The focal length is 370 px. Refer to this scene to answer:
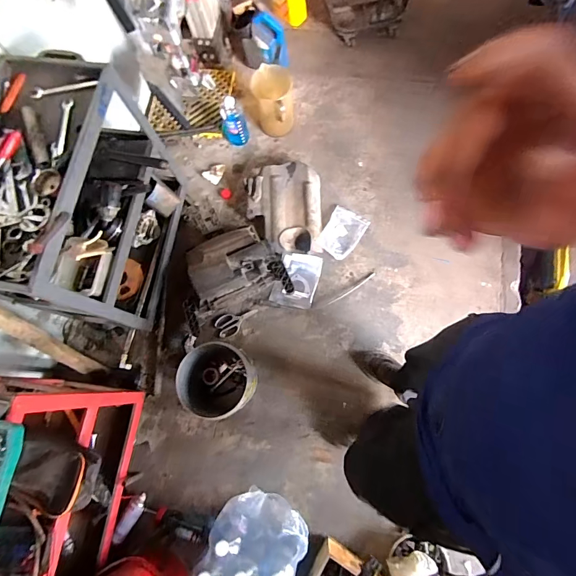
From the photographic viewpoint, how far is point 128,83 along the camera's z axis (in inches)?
53.40

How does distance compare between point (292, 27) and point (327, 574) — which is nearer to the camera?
point (327, 574)

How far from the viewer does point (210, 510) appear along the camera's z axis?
1271 mm

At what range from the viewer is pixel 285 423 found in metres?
1.349

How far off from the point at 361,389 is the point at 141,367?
847 mm

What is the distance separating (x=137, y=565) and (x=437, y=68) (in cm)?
220.0

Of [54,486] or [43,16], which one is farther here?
[43,16]

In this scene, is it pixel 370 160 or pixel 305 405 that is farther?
pixel 370 160

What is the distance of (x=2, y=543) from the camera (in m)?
0.939

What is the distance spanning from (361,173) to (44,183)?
1.141 meters

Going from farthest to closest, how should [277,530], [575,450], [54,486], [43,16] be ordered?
1. [43,16]
2. [277,530]
3. [54,486]
4. [575,450]

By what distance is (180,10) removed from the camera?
50.90 inches

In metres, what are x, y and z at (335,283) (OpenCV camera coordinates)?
(0.190, -0.019, 1.490)

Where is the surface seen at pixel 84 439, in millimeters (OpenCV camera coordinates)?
(-565, 421, 1029)

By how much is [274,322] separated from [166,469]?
0.658 metres

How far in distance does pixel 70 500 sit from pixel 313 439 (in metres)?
0.754

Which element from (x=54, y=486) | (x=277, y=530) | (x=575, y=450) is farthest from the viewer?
(x=277, y=530)

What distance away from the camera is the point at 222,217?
154.5 centimetres

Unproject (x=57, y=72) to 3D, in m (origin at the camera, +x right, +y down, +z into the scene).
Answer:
(-0.639, -0.598, 1.027)

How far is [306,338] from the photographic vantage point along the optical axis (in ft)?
4.708

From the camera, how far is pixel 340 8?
5.576ft

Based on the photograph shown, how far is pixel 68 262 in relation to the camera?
115.4cm

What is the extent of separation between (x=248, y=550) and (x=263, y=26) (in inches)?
75.40
